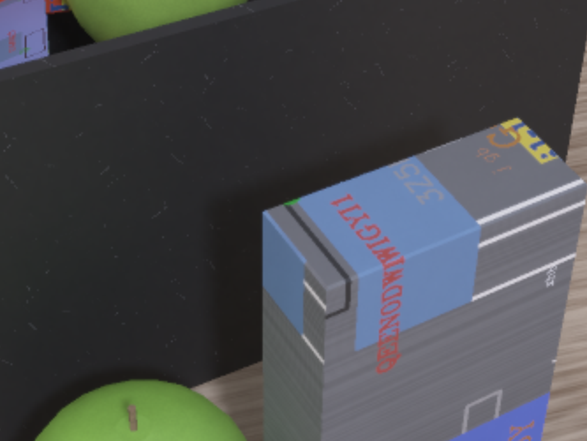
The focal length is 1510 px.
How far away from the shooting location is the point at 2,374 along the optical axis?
21.43 inches

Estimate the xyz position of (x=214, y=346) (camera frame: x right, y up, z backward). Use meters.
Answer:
(-0.030, -0.048, -0.589)

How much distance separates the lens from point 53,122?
48.3 centimetres

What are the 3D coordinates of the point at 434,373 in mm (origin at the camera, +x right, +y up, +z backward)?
(43, -46, -458)

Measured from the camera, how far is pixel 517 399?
19.45 inches

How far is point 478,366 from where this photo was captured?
0.469 m

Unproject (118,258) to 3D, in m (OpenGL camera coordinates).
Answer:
(-0.060, -0.013, -0.535)

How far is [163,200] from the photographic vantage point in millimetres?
527

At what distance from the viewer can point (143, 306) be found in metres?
0.556

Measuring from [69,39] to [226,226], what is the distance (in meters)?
0.200

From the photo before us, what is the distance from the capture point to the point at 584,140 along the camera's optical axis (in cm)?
71.2

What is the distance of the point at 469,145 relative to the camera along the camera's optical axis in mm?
450

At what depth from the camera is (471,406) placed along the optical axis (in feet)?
1.581
